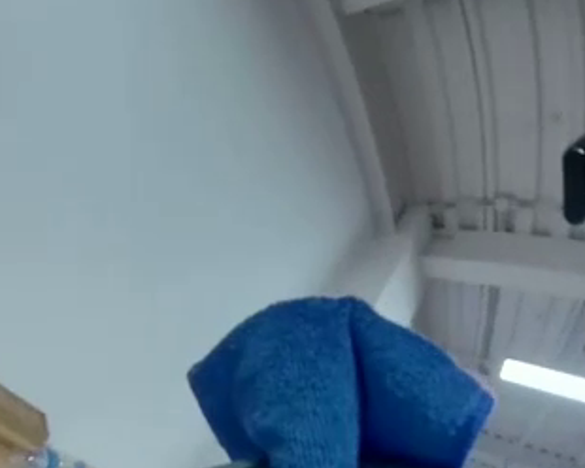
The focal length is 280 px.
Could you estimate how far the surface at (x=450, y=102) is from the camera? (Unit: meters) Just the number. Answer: 1.536
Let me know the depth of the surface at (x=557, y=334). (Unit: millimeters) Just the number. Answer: 1654
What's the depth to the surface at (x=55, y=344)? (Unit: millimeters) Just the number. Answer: 579
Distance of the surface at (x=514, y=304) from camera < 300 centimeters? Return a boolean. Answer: true
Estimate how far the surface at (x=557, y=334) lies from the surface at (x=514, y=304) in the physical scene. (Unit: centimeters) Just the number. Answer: 47.6
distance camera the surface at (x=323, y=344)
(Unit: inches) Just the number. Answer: 3.7
